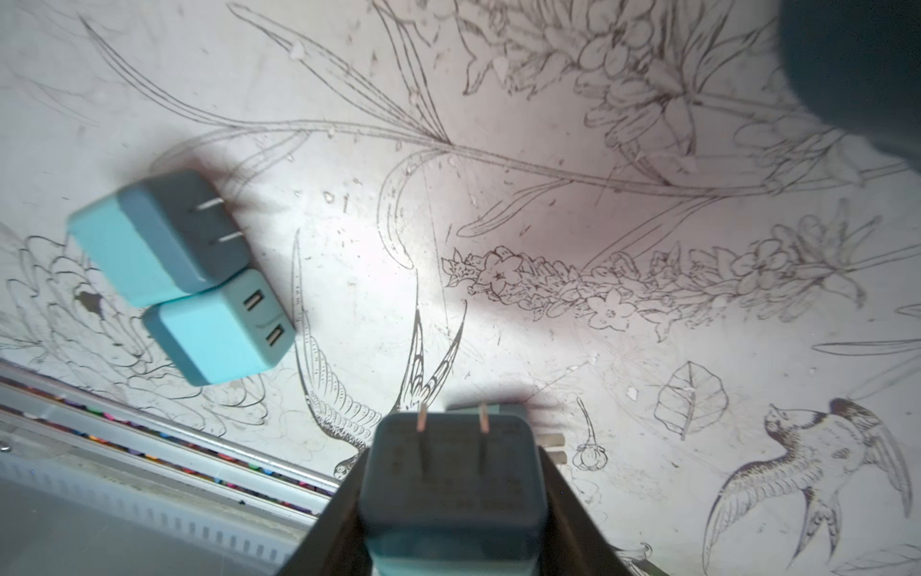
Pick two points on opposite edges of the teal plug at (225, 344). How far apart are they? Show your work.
True span ≈ 3.9 cm
Opposite edges: (205, 291), (239, 378)
Span in the image = √((239 − 205)² + (378 − 291)²) = 93 px
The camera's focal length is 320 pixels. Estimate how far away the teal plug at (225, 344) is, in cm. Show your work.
Depth = focal length × true span / span in the image = 320 × 3.9 / 93 = 13.4 cm
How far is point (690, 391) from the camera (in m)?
0.158
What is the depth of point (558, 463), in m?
0.189
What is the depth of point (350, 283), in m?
0.149
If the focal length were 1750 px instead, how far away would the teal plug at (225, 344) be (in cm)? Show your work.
Depth = focal length × true span / span in the image = 1750 × 3.9 / 93 = 73.4 cm
